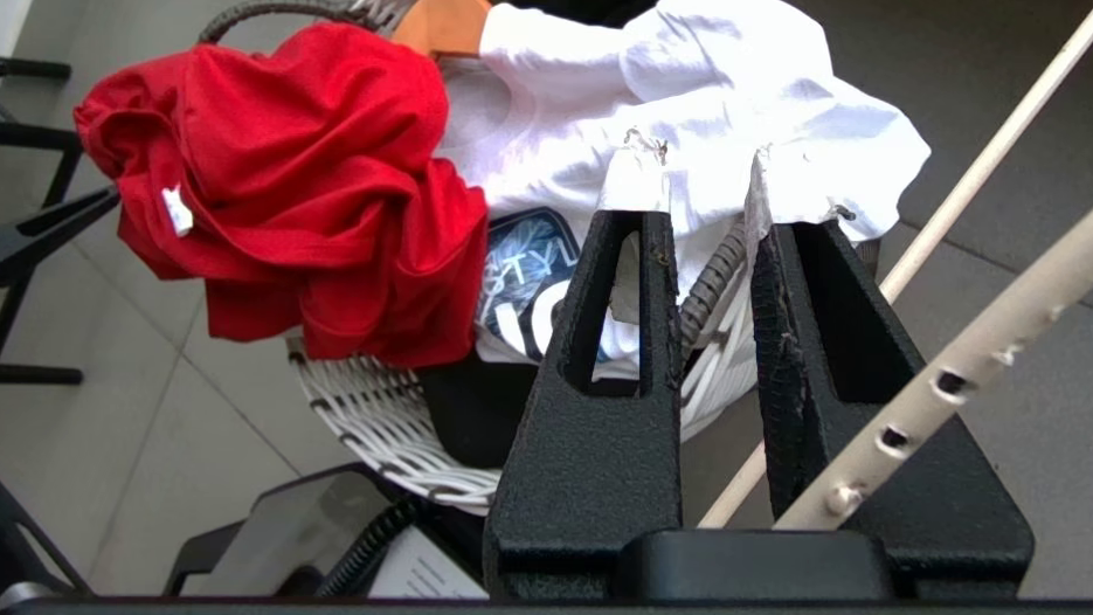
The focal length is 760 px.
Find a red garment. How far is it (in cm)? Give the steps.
Location: (331, 244)
Opposite edges: (244, 54), (345, 356)
Span in pixels = √((345 - 244)² + (356 - 54)²) = 318 px
Real span ≈ 17.0 cm
Distance = focal length · real span / span in pixels = 760 · 17.0 / 318 = 40.6 cm
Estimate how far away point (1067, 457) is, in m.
0.572
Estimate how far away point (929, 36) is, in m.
0.657
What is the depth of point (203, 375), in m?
1.065
